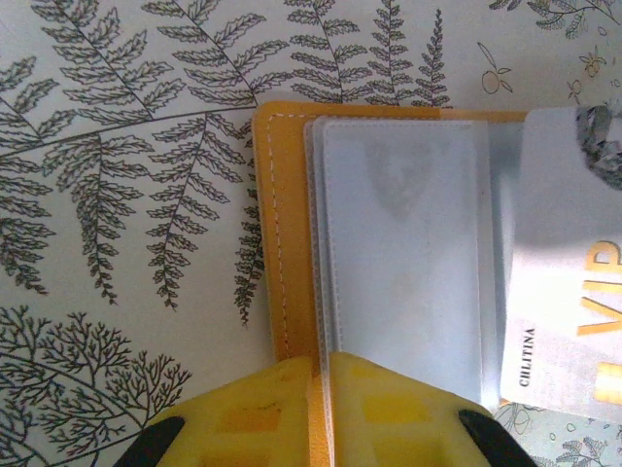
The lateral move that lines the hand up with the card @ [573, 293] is 69 millimetres to the right.
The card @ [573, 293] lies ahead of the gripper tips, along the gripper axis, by 16 millimetres.
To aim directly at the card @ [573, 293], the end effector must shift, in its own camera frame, up.
